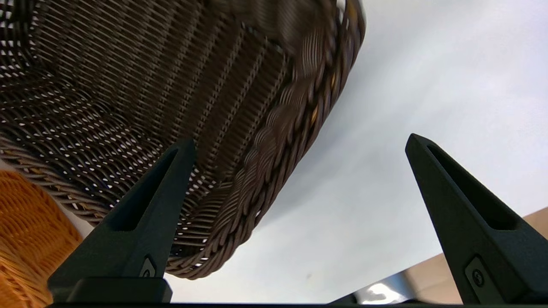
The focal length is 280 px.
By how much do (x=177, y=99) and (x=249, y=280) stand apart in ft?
0.68

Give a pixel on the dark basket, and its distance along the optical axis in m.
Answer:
[141,106], 0.275 m

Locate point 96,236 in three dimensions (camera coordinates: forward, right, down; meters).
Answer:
(0.074, -0.048, 0.022)

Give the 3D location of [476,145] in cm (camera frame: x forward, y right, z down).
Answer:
(23.7, 17.4, -0.9)

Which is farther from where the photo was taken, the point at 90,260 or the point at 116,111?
the point at 116,111

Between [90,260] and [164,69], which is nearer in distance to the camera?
[90,260]

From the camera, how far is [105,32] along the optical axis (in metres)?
0.27

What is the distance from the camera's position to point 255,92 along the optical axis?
25.0 centimetres

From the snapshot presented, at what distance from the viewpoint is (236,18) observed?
9.51 inches

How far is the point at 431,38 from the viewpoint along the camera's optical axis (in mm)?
227

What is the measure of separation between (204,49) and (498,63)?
0.25 m

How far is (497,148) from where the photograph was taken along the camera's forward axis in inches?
9.21

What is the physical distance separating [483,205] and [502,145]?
0.636 ft

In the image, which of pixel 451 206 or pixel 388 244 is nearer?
pixel 451 206

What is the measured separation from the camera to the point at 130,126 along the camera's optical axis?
278 mm

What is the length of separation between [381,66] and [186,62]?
0.18 m

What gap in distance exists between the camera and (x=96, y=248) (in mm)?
71

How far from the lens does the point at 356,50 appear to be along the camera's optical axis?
0.16 metres
